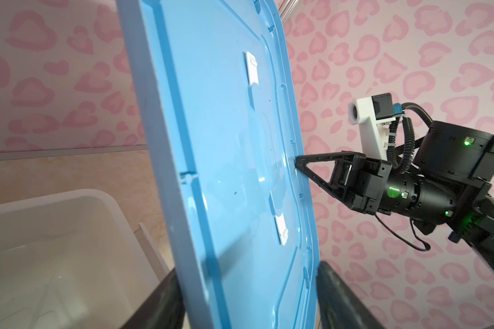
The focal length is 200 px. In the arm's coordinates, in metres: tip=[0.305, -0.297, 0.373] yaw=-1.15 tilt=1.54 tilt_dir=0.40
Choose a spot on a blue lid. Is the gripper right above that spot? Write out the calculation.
Blue lid: at (221, 127)
Spot straight below the gripper: (228, 293)
Gap right in the image: about -0.041 m
Gap up in the image: about 0.048 m
Image right, in the arm's axes = (cos(yaw), sin(yaw)) = (cos(-1.15), sin(-1.15)) = (0.408, -0.913)
Image up, in the arm's axes = (-sin(yaw), cos(yaw)) = (0.913, 0.408)
Move = gap right * image right + gap up * image up = -0.041 * (0.408, -0.913) + 0.048 * (0.913, 0.408) = (0.027, 0.057) m
New position = tip + move = (0.305, -0.297) + (0.027, 0.057) = (0.332, -0.240) m
Distance to move = sqrt(0.027^2 + 0.057^2) = 0.063 m
Lined up (within 0.02 m)? 0.063 >= 0.02, so no
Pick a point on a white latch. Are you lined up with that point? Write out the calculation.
White latch: at (251, 61)
Spot straight below the gripper: (228, 293)
Gap right in the image: about -0.041 m, ignoring height (the point only appears right of the landing spot because of the viewpoint)
Gap up in the image: about 0.144 m
Image right, in the arm's axes = (cos(yaw), sin(yaw)) = (cos(-1.15), sin(-1.15)) = (0.408, -0.913)
Image up, in the arm's axes = (-sin(yaw), cos(yaw)) = (0.913, 0.408)
Move = gap right * image right + gap up * image up = -0.041 * (0.408, -0.913) + 0.144 * (0.913, 0.408) = (0.115, 0.096) m
New position = tip + move = (0.305, -0.297) + (0.115, 0.096) = (0.420, -0.201) m
Distance to move = sqrt(0.115^2 + 0.096^2) = 0.150 m
Lined up (within 0.02 m)? 0.150 >= 0.02, so no
